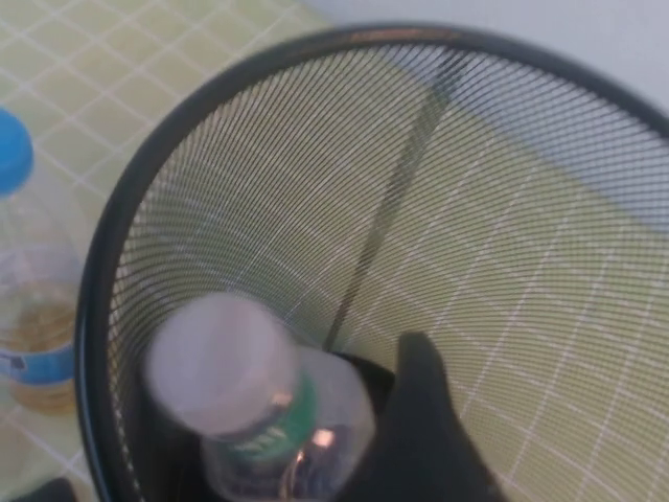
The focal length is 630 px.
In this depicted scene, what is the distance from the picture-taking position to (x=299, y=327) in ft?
1.57

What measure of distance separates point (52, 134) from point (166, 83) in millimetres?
118

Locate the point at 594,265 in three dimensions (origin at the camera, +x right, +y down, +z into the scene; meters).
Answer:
(0.235, 0.000, 0.574)

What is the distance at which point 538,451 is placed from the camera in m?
0.47

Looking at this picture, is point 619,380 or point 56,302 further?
point 619,380

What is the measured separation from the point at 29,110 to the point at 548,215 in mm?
490

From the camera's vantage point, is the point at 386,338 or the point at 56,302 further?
the point at 386,338

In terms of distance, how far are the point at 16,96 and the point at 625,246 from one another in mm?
583

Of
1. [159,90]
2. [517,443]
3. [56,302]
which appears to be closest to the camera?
[56,302]

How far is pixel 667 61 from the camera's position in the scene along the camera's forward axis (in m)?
0.47

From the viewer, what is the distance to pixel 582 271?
1.864 feet

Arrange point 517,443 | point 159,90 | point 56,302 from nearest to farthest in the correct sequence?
1. point 56,302
2. point 517,443
3. point 159,90

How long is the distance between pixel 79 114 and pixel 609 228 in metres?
0.51

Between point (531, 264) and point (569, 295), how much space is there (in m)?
0.04

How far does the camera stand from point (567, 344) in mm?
524

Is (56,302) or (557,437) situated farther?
(557,437)

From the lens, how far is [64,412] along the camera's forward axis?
42.5 cm

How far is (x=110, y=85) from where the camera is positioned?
626mm

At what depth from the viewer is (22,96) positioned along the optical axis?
597mm

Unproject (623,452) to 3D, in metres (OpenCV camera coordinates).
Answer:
(0.219, 0.142, 0.482)

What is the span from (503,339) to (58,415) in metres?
0.34

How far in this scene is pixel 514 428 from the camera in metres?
0.48

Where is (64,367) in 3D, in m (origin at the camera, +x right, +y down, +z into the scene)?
(-0.154, 0.059, 0.366)
